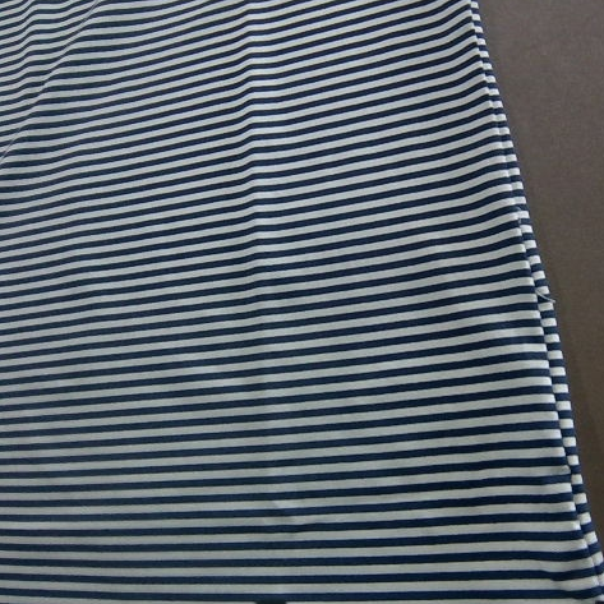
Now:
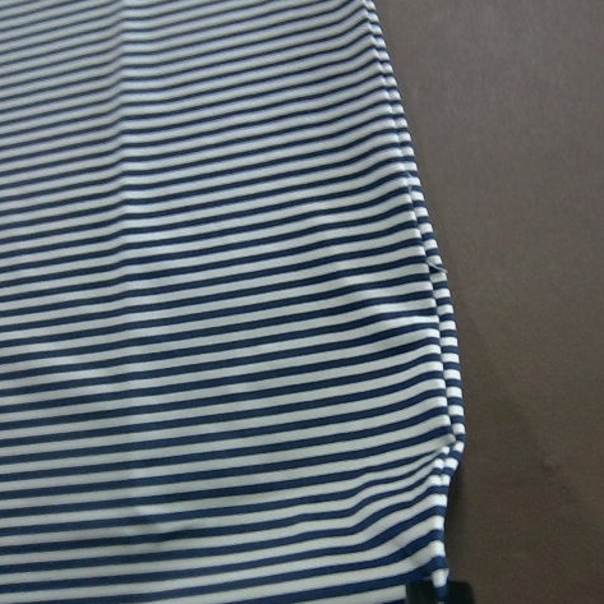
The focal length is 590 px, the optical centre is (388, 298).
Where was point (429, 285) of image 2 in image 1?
[537, 313]
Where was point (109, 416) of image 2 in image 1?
[248, 421]
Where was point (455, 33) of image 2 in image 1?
[561, 63]
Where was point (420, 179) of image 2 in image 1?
[528, 207]
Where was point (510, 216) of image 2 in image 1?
out of view
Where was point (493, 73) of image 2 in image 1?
[599, 102]
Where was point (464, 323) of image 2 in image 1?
[571, 346]
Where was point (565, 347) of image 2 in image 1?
out of view
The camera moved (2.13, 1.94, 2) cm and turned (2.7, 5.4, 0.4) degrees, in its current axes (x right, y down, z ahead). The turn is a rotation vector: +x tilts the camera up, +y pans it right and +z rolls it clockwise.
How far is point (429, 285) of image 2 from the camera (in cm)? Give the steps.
Same point in image 1: (537, 313)
Lens distortion: small
Corrected for the turn = (537, 313) rotated by (-2.7, -5.4, -0.4) degrees = (480, 340)
Parallax in y = 340 - 285 = 55 px
Pixels from centre = 340 - 298 = 42 px
Depth = (focal length * move down - pixels from centre * move ahead) / parallax = (590 * 1.94 - 42 * 2) / 55 = (1144.6 - 84) / 55 = 1060.6 / 55 = 19.3 cm
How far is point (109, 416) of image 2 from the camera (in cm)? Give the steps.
Same point in image 1: (248, 421)
Lens distortion: small
Corrected for the turn = (248, 421) rotated by (-2.7, -5.4, -0.4) degrees = (187, 455)
Parallax in x = 187 - 109 = 78 px
Pixels from centre = 187 - 388 = -201 px
Depth = (focal length * move right - pixels from centre * move ahead) / parallax = (590 * 2.13 - (-201) * 2) / 78 = (1256.7 - (-402)) / 78 = 1658.7 / 78 = 21.3 cm
